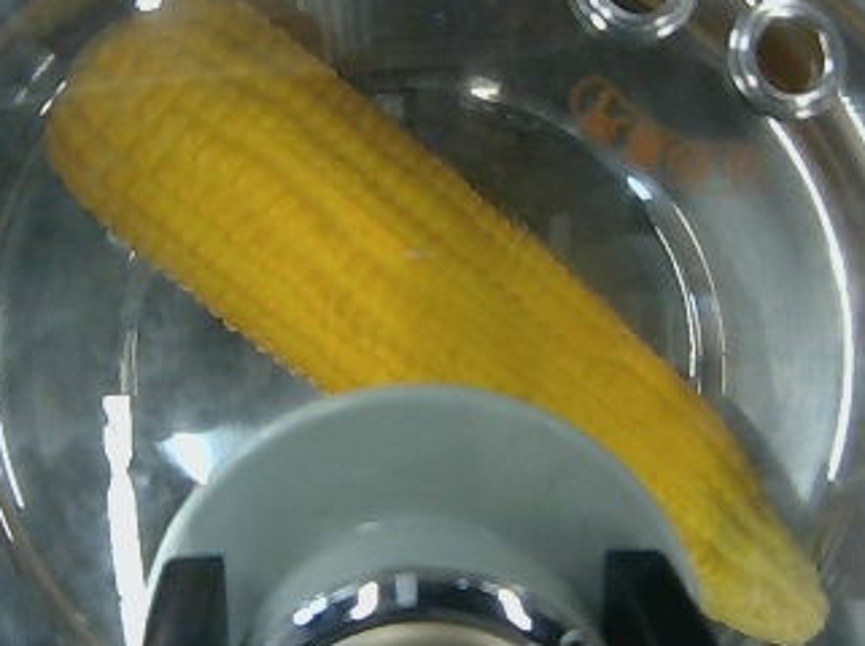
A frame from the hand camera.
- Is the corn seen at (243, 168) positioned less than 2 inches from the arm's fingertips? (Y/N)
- N
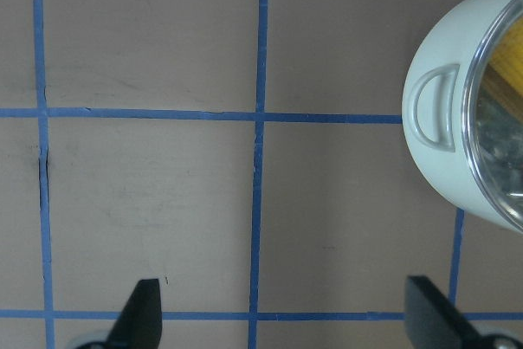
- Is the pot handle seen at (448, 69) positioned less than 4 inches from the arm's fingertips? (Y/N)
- N
